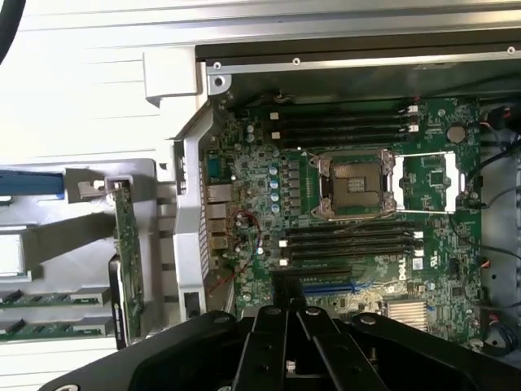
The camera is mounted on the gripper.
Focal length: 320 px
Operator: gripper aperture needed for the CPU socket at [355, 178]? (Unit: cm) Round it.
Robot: Roughly 8cm.
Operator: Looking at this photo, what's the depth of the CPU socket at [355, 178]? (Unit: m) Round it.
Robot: Roughly 0.36m.
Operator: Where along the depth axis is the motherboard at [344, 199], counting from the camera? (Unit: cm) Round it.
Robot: Roughly 36cm.
